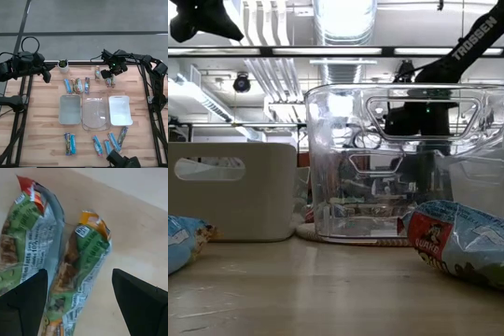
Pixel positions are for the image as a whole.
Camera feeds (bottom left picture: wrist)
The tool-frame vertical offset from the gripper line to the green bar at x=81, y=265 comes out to 0.011 m up.
